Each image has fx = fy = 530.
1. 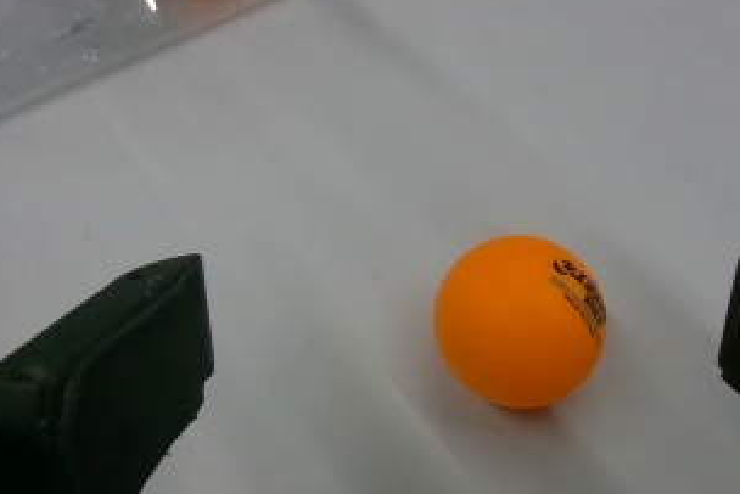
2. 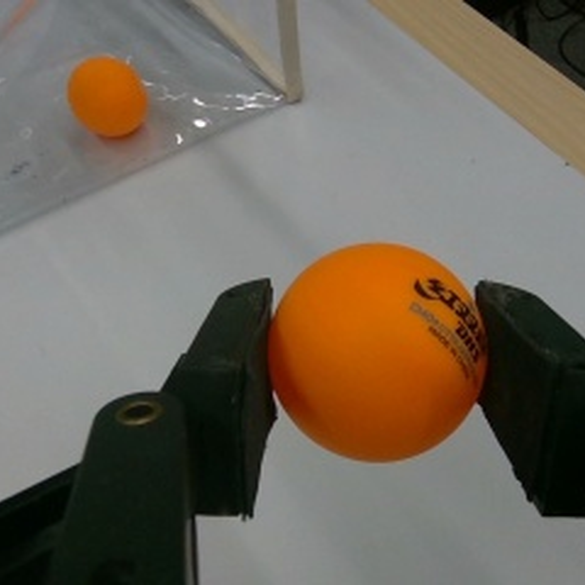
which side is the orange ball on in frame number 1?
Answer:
right
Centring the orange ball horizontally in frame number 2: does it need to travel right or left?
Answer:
right
